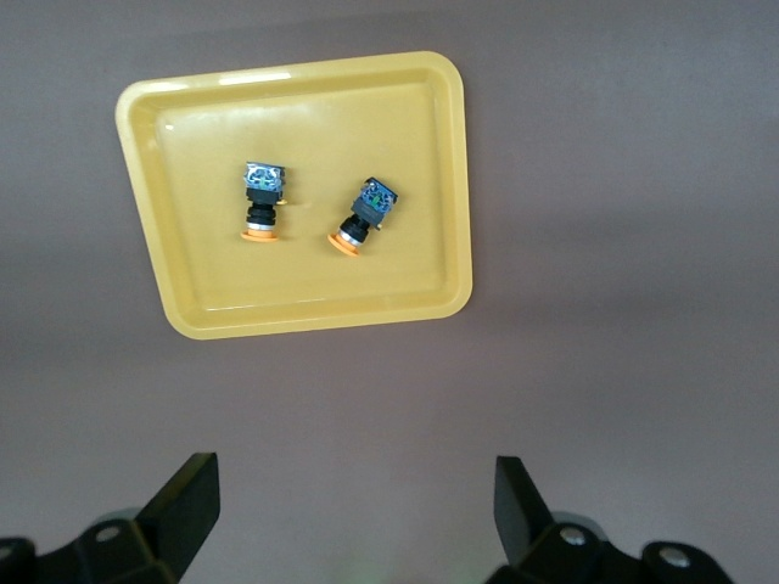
1. From the wrist cam's point of view, where is the yellow tray at column 349, row 121 relative to the gripper's aim, horizontally and vertically in centimetres? Round it.
3 centimeters to the left and 20 centimeters up, then it's aligned.
2. From the camera, how far is the yellow tray at column 349, row 121 in centimetres? Round it.
Somewhere near 48 centimeters.
